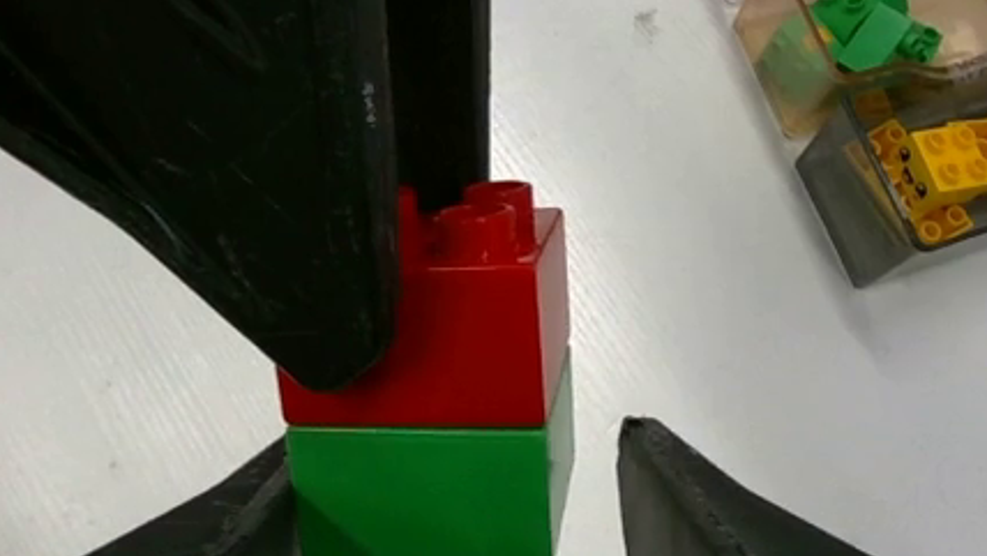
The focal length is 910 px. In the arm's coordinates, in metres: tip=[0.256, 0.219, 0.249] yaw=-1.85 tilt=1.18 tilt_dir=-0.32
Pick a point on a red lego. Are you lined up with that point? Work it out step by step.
Red lego: pixel (466, 324)
Where the gripper would land if lowered straight down: (478, 434)
Gap right in the image: about -0.005 m
Gap up in the image: about 0.003 m
Image right, in the arm's axes = (cos(yaw), sin(yaw)) = (cos(-1.85), sin(-1.85)) = (-0.276, -0.961)
Image up, in the arm's axes = (-sin(yaw), cos(yaw)) = (0.961, -0.276)
Move = gap right * image right + gap up * image up = -0.005 * (-0.276, -0.961) + 0.003 * (0.961, -0.276) = (0.004, 0.004) m
Target = tip + move = (0.256, 0.219) + (0.004, 0.004) = (0.260, 0.223) m
Length of the move = sqrt(0.004^2 + 0.004^2) = 0.006 m
Lined up (within 0.02 m)? 0.006 < 0.02, so yes
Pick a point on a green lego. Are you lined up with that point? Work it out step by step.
Green lego: pixel (430, 497)
Where the gripper would land if lowered straight down: (478, 434)
Gap right in the image: about -0.008 m
Gap up in the image: about -0.015 m
Image right, in the arm's axes = (cos(yaw), sin(yaw)) = (cos(-1.85), sin(-1.85)) = (-0.276, -0.961)
Image up, in the arm's axes = (-sin(yaw), cos(yaw)) = (0.961, -0.276)
Move = gap right * image right + gap up * image up = -0.008 * (-0.276, -0.961) + (-0.015) * (0.961, -0.276) = (-0.012, 0.012) m
Target = tip + move = (0.256, 0.219) + (-0.012, 0.012) = (0.244, 0.231) m
Length of the move = sqrt((-0.012)^2 + 0.012^2) = 0.017 m
Lined up (within 0.02 m)? 0.017 < 0.02, so yes
